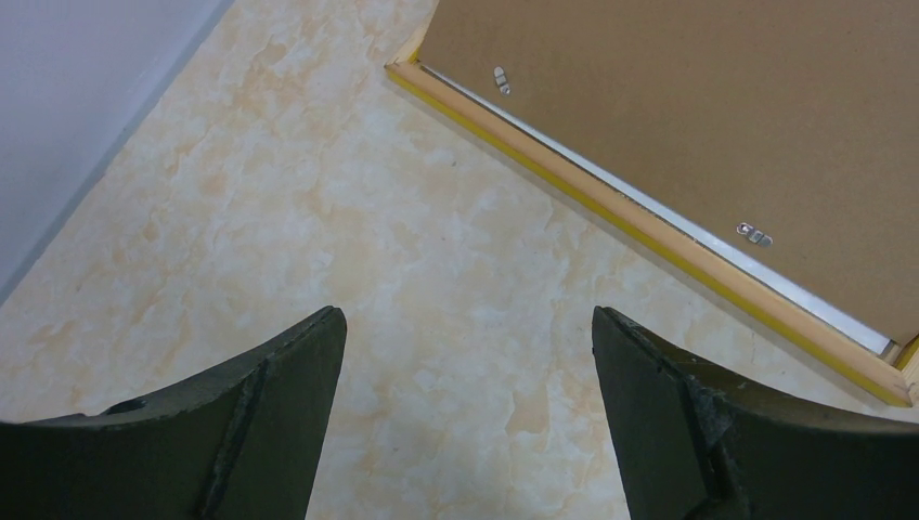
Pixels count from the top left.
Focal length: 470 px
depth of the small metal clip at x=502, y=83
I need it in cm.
37.5 centimeters
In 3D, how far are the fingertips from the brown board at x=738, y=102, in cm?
25.5 centimeters
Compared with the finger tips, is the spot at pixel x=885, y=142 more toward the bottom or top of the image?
top
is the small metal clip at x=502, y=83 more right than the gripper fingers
yes
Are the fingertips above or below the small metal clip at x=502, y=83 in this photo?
below
